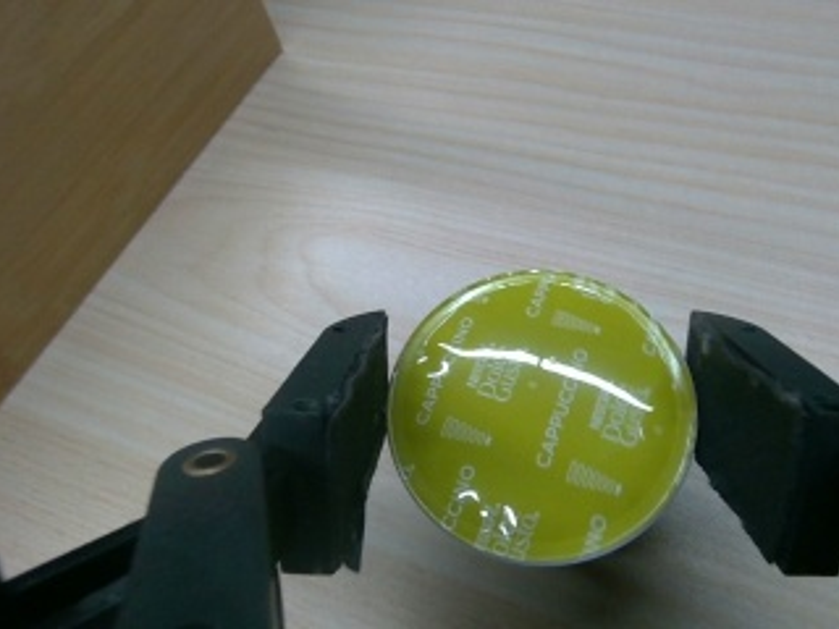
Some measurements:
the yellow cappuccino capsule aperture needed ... 46 millimeters
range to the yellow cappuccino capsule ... 86 millimeters
